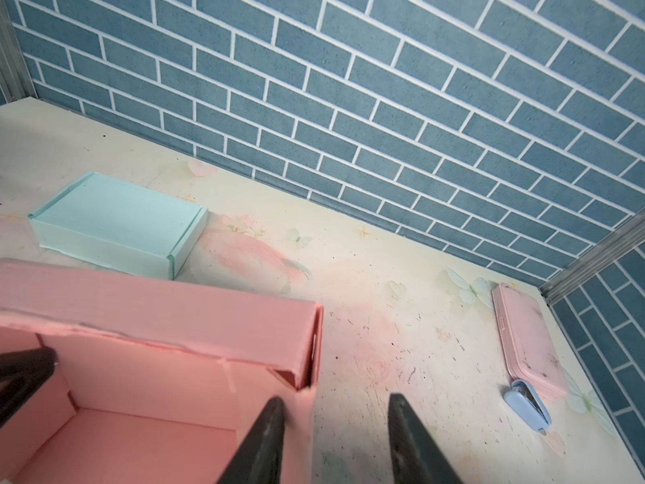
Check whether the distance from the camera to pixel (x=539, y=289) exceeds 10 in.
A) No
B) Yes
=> B
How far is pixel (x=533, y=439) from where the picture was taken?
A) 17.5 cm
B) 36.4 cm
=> B
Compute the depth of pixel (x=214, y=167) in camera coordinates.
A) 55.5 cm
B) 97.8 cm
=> A
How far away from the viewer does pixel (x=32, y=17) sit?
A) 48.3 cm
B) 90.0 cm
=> A
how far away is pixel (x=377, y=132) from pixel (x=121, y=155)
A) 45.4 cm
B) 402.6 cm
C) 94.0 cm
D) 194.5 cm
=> A
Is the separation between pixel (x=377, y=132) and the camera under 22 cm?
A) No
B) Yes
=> A
